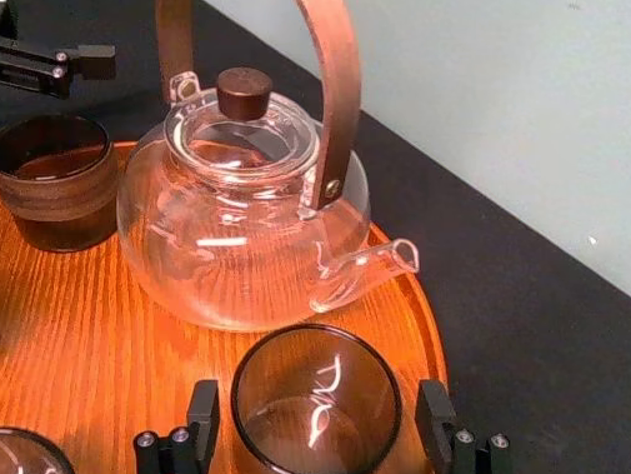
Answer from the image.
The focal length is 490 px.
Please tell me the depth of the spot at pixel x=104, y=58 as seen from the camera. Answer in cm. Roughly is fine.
Approximately 27 cm.

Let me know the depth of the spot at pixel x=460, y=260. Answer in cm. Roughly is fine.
Approximately 34 cm.

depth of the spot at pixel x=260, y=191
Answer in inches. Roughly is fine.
Approximately 9 in.

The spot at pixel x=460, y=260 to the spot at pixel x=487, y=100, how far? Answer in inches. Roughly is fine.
Approximately 5 in.

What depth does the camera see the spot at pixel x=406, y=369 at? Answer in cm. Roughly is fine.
Approximately 27 cm.

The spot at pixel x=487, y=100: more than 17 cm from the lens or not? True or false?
True.

